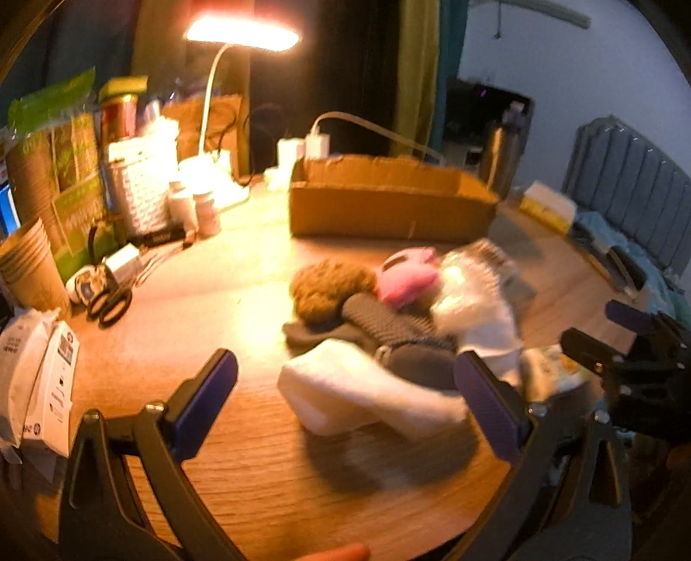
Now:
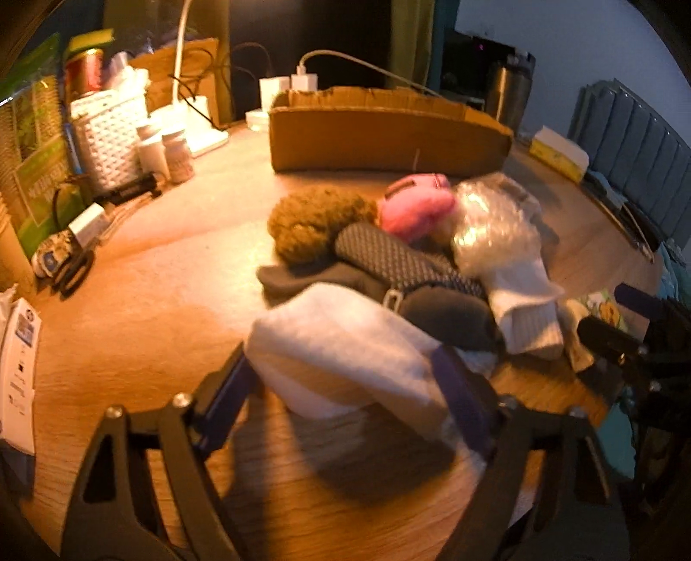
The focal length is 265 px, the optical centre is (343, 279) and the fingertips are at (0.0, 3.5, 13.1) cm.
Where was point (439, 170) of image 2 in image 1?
[433, 237]
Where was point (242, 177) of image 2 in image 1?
[264, 237]
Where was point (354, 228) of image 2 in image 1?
[357, 298]
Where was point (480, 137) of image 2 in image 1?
[467, 208]
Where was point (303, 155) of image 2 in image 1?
[317, 224]
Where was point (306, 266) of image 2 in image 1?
[320, 325]
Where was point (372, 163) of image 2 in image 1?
[375, 232]
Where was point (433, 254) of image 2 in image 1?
[417, 318]
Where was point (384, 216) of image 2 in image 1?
[380, 286]
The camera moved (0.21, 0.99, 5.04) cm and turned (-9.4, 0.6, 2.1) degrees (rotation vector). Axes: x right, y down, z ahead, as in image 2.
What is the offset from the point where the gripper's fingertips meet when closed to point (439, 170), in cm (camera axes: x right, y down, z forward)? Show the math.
Same point in image 1: (433, 237)
Lens distortion: too large to triangulate
Depth by eye: about 25.3 cm
Right of the camera: about 10.3 cm
Down from the camera: about -11.7 cm
From the fingertips = (right, down, depth) - fingertips = (10.3, -11.7, 25.3) - (0.0, 3.5, 13.1) = (10.3, -15.2, 12.2) cm
Between the fingers? no
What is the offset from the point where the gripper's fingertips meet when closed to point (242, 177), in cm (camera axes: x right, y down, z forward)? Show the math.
Same point in image 1: (264, 237)
Lens distortion: too large to triangulate
Depth by eye: about 24.3 cm
Right of the camera: about -10.3 cm
Down from the camera: about -10.5 cm
From the fingertips = (right, down, depth) - fingertips = (-10.3, -10.5, 24.3) - (0.0, 3.5, 13.1) = (-10.3, -14.0, 11.2) cm
Between the fingers? no
